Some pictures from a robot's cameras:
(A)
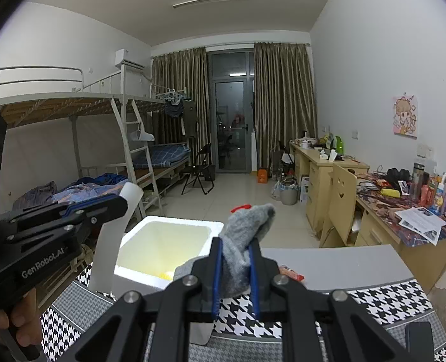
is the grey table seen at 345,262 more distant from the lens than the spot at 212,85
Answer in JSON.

{"estimate": false}

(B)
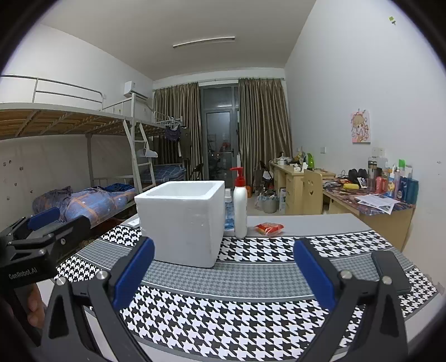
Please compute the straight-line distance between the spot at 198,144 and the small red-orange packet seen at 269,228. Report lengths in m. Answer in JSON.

{"estimate_m": 3.69}

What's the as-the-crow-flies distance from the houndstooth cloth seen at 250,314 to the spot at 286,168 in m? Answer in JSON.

{"estimate_m": 2.25}

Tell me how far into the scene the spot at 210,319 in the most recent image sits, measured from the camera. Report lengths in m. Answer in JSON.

{"estimate_m": 0.21}

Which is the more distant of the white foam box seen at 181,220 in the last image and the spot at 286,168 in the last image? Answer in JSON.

{"estimate": "spot at 286,168 in the last image"}

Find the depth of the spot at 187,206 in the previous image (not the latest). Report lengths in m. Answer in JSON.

{"estimate_m": 2.63}

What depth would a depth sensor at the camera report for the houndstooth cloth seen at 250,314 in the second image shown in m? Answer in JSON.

{"estimate_m": 0.22}

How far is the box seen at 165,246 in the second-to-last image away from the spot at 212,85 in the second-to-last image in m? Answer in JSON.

{"estimate_m": 3.91}

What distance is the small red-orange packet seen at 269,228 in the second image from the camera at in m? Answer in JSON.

{"estimate_m": 0.48}

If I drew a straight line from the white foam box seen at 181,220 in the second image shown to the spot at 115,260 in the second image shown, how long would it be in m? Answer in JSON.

{"estimate_m": 0.23}

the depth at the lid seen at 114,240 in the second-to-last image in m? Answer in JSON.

{"estimate_m": 0.15}

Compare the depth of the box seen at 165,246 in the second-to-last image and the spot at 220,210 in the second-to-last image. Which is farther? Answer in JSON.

{"estimate": "spot at 220,210 in the second-to-last image"}

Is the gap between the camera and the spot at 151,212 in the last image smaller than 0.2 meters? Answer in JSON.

{"estimate": false}

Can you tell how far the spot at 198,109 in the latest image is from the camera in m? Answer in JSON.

{"estimate_m": 3.73}

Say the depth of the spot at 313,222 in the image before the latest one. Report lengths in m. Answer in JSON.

{"estimate_m": 1.80}

